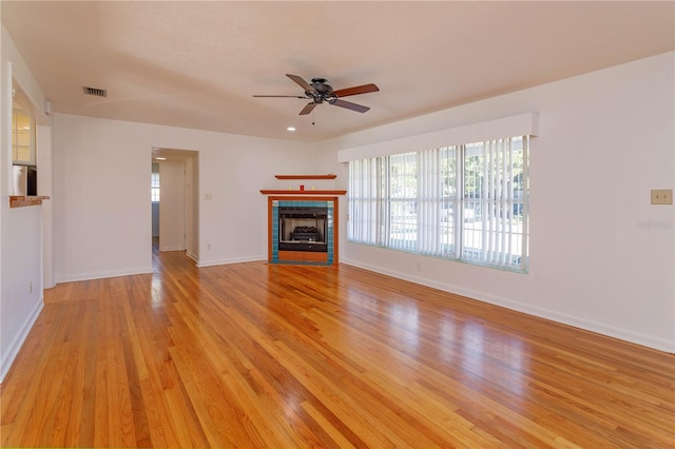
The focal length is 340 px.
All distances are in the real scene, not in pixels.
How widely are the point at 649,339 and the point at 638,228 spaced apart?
38.0 inches

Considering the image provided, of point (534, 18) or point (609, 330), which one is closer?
point (534, 18)

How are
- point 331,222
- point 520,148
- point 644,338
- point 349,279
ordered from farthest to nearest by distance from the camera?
1. point 331,222
2. point 349,279
3. point 520,148
4. point 644,338

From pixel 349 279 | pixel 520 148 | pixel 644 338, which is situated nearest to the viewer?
pixel 644 338

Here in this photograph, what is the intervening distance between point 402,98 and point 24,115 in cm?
455

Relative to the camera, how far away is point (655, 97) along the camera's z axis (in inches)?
115

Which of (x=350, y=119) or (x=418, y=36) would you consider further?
(x=350, y=119)

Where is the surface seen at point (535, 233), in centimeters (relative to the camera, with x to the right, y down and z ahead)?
(216, 10, 373)

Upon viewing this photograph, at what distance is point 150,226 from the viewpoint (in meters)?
5.66

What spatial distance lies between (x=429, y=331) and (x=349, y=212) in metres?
3.63

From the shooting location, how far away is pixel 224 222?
21.2ft

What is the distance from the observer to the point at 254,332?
123 inches

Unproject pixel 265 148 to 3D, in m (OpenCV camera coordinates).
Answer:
(-1.46, -1.54, 6.89)

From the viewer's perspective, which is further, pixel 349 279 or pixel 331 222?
pixel 331 222

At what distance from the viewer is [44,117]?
13.6ft

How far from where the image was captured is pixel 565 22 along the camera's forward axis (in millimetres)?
2418

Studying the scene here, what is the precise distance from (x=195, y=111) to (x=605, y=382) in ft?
17.3

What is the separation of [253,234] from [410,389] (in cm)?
513

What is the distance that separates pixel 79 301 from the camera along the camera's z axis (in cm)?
403

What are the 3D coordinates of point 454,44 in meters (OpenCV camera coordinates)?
(0.94, -1.45, 2.76)

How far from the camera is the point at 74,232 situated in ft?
16.8

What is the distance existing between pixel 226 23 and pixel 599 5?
98.2 inches

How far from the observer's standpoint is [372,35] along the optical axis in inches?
103
